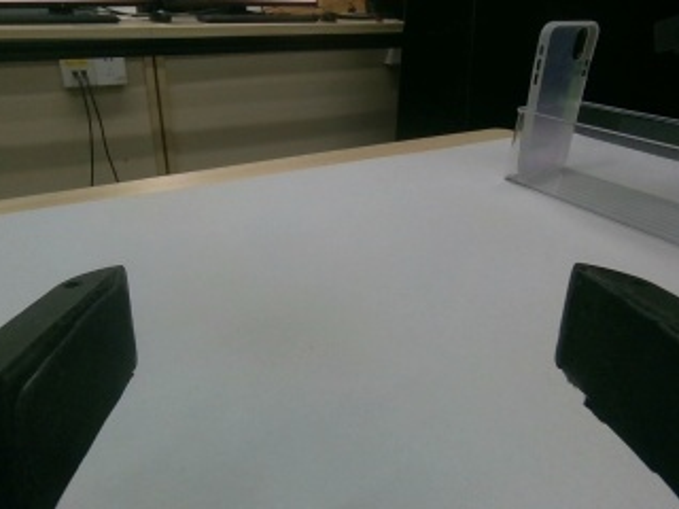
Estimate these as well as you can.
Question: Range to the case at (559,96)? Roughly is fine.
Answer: roughly 0.46 meters

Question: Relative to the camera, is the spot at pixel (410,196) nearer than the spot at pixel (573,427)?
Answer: no

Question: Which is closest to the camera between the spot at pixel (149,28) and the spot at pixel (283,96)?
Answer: the spot at pixel (149,28)

